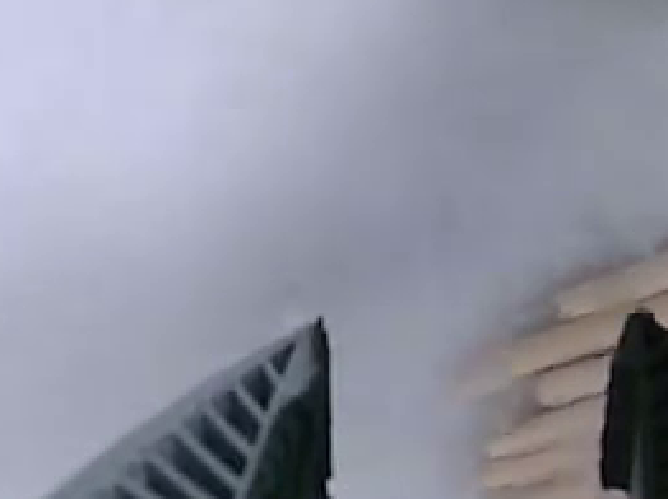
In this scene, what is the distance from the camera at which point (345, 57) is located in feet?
0.590

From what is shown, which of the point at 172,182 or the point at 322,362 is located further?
the point at 172,182

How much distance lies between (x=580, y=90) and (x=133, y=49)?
0.071 meters

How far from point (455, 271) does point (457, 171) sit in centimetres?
1.5

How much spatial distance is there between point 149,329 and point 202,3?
0.173ft

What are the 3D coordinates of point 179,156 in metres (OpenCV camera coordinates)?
(-0.025, -0.015, 0.185)

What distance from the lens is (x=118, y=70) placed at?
18.5 cm

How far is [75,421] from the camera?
190 mm

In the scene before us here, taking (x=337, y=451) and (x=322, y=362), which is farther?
(x=337, y=451)

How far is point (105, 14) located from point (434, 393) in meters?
0.080

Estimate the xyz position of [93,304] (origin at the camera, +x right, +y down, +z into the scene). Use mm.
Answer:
(-39, 9, 188)

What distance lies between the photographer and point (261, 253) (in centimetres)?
18.3

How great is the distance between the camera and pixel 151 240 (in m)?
0.186

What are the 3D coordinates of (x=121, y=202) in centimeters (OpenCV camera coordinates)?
(-3.4, -0.8, 18.7)

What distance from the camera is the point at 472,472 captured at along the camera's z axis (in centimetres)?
18.0

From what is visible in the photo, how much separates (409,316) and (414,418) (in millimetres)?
16

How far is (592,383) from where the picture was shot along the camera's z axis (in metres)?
0.173

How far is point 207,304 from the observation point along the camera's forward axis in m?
0.185

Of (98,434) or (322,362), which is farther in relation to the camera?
(98,434)

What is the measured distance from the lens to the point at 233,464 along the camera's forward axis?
11.4cm
